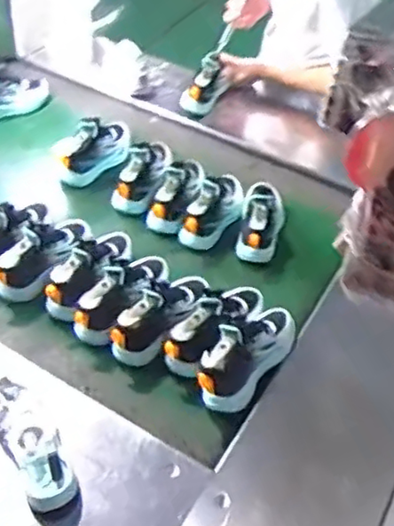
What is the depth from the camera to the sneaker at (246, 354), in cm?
104.8
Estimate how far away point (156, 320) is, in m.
1.065
